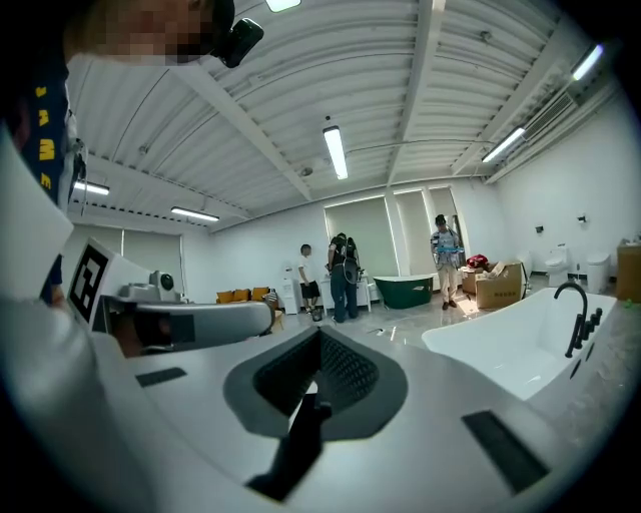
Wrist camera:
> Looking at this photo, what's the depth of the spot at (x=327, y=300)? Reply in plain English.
The depth of the spot at (x=327, y=300) is 3.26 meters.
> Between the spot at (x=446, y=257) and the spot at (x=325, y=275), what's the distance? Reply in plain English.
Straight-line distance, the spot at (x=446, y=257) to the spot at (x=325, y=275): 2.57 meters.
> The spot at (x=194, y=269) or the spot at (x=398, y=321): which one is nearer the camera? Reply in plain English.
Of the spot at (x=194, y=269) and the spot at (x=398, y=321), the one in front from the camera's view is the spot at (x=398, y=321).
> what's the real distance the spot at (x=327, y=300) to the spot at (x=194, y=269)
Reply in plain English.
The straight-line distance between the spot at (x=327, y=300) and the spot at (x=194, y=269) is 4.06 meters.
